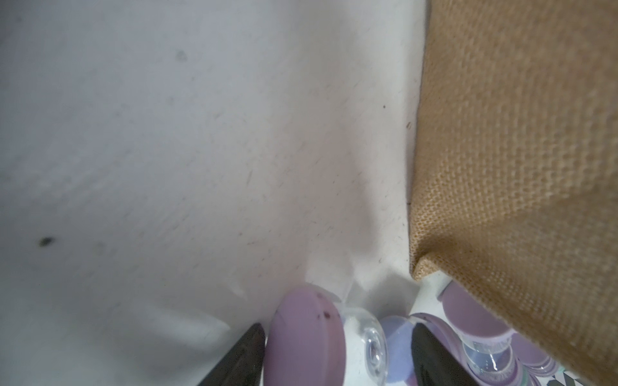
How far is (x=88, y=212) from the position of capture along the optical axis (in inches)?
2.23

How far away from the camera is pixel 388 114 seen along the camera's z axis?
3.90 inches

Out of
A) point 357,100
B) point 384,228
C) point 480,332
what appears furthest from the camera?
point 480,332

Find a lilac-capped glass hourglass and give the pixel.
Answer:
(304, 341)

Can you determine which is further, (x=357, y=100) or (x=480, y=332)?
(x=480, y=332)

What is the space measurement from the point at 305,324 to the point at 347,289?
0.042 m

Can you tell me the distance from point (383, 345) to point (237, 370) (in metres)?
0.069

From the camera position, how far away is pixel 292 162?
8.2cm

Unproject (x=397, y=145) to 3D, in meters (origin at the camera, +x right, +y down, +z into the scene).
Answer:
(0.038, -0.026, 0.107)

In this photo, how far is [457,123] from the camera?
9.0 cm

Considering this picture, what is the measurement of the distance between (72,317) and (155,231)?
0.098 ft

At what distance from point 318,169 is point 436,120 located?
59 millimetres

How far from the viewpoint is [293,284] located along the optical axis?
0.316 ft

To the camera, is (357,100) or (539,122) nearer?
(539,122)

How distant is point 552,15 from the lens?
0.196ft

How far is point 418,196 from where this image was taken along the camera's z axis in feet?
0.381

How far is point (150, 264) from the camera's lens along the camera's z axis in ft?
0.220

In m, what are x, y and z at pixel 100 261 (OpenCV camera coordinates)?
(-0.062, 0.016, 0.061)
